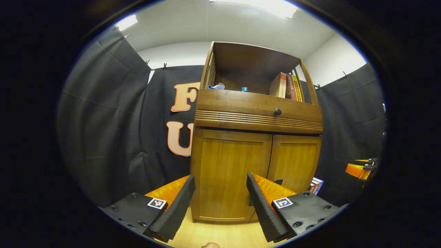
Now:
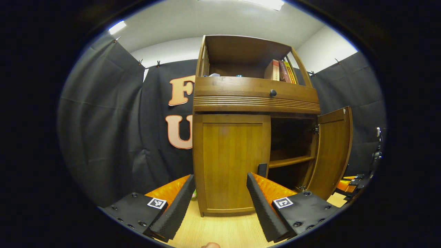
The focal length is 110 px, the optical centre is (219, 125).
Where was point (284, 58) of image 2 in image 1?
[292, 70]
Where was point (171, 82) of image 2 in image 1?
[176, 87]
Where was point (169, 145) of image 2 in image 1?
[168, 150]
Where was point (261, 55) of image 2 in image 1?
[269, 66]
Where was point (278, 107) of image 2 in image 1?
[281, 126]
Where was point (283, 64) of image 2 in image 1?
[290, 77]
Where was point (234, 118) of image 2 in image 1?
[235, 136]
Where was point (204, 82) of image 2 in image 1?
[207, 95]
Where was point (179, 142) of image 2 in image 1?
[178, 149]
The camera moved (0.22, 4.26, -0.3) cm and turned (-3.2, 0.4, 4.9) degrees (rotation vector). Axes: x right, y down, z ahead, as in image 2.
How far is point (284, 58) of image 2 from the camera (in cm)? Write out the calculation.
In image 1: (292, 70)
Lens distortion: too large to triangulate
Depth by eye ≈ 63.1 cm
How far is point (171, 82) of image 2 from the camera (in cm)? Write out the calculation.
In image 1: (176, 87)
Lens distortion: too large to triangulate
Depth by eye ≈ 96.2 cm
